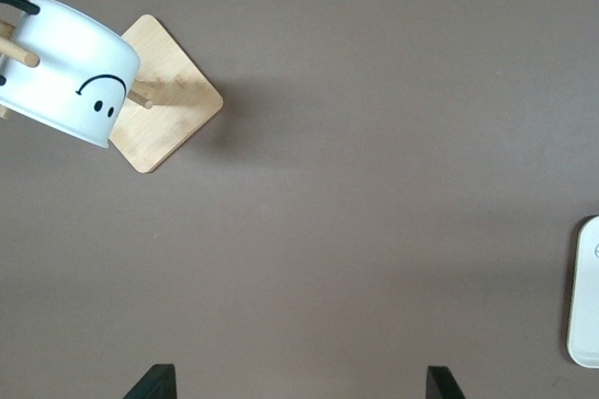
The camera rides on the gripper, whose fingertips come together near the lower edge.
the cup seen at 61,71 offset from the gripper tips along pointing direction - 6.5 in
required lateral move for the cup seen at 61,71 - left
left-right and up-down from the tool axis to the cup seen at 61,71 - 7.4 in to the left; 6.5 in up
